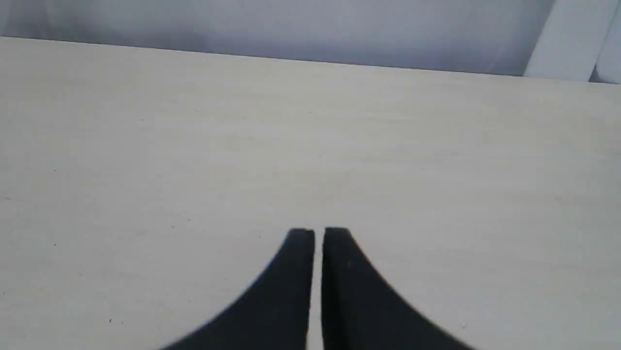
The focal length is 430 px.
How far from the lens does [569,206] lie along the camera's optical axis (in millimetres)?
415

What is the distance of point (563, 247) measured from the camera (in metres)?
0.370

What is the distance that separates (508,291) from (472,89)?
0.368 metres

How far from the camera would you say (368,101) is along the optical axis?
0.572 m

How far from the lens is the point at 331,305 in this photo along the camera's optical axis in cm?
9.3

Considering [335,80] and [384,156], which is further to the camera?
[335,80]

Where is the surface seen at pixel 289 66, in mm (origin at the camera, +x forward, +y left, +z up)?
(654, 32, 147)

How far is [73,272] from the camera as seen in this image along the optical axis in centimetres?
31.8

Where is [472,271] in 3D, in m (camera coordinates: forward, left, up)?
(0.341, -0.127, -0.084)

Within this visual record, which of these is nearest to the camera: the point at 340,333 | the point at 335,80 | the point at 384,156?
the point at 340,333

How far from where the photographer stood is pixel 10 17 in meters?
0.701

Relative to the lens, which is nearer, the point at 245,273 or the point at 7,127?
the point at 245,273

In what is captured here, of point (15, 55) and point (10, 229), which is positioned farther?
point (15, 55)

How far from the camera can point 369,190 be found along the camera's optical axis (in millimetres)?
418

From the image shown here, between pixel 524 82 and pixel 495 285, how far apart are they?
427mm

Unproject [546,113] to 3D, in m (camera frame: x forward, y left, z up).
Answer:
(0.573, -0.309, 0.067)

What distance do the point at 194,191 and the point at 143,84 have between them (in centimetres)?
24.4

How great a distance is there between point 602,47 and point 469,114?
0.262m

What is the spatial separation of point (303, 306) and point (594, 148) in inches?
21.41

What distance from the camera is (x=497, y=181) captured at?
1.449ft

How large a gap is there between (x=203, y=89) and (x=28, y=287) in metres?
0.331

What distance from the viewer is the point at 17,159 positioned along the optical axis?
0.428 metres

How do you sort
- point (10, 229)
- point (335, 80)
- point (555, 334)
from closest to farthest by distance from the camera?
point (555, 334) < point (10, 229) < point (335, 80)
